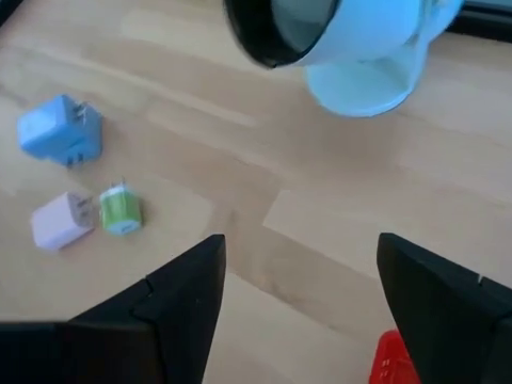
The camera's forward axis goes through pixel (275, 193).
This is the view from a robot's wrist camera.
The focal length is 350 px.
Quick one: the blue plug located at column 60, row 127 relative to the gripper fingertips, in m, axes x right, y up, z forward?
Answer:
(-0.216, 0.079, 0.220)
